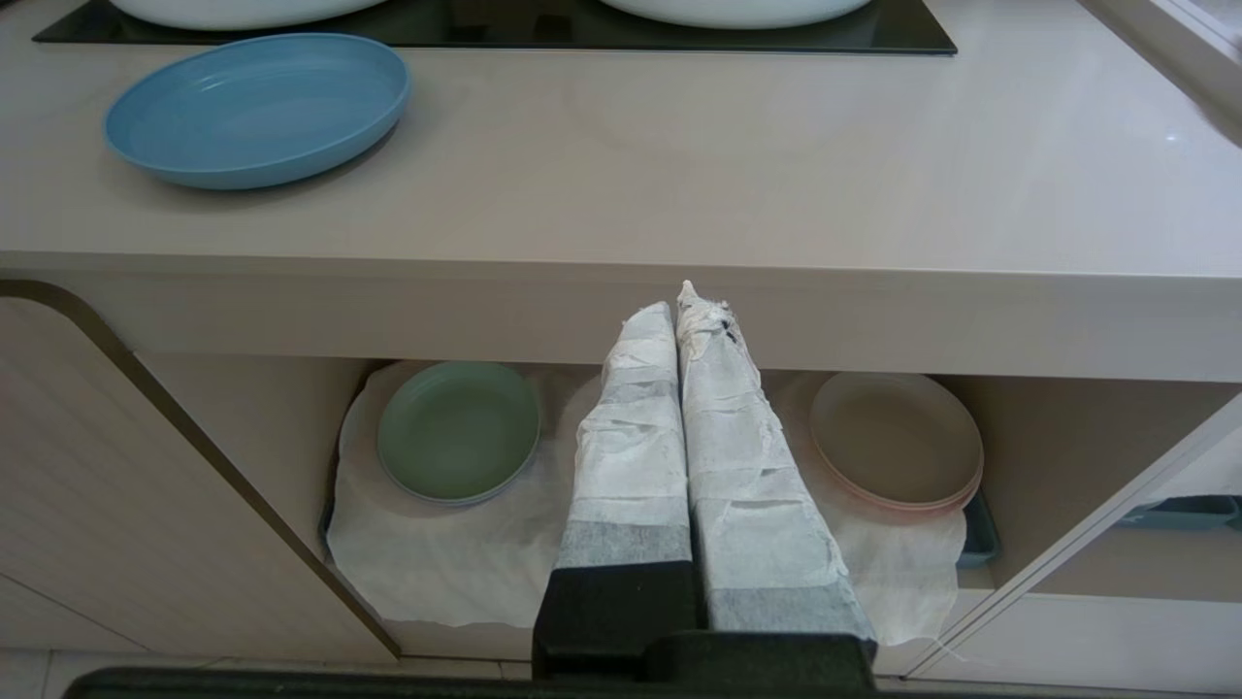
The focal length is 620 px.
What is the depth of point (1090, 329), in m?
0.35
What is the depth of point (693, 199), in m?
0.37
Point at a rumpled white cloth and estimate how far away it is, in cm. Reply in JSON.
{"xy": [456, 562], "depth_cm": 70.2}
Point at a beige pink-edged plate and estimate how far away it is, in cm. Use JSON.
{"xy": [898, 440], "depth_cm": 72.2}
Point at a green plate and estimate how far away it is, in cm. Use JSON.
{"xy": [458, 429], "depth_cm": 76.0}
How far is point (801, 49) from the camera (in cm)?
49.5
